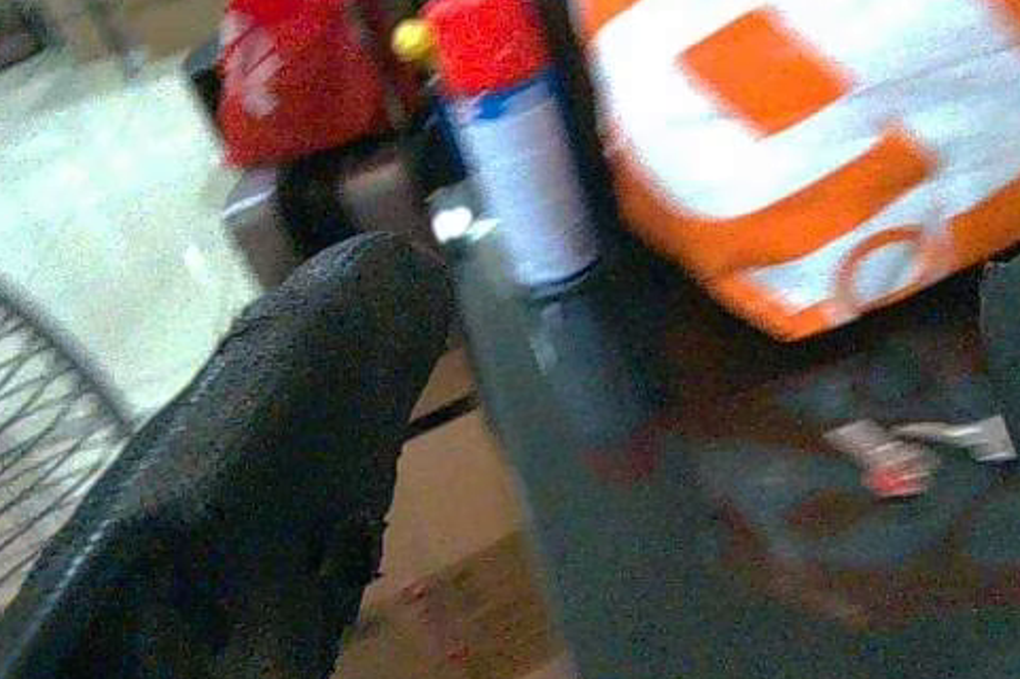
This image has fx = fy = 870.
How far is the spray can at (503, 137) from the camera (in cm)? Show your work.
Actual size: about 6.4 cm
Opposite edges: (463, 148), (563, 122)
Apparent size = sqrt((563 - 463)^2 + (148 - 122)^2) = 103 px
Depth = focal length * actual size / apparent size = 870 * 6.4 / 103 = 54.1 cm
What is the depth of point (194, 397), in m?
0.068
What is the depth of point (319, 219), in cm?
106.1
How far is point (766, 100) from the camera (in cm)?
41.4
